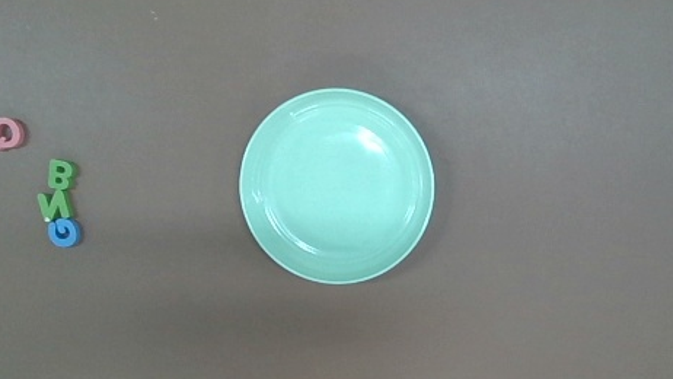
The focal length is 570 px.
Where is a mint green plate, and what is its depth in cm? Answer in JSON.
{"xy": [338, 171], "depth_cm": 59.1}
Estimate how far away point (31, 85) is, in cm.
59.2
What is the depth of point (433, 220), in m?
0.599
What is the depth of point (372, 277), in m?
0.586
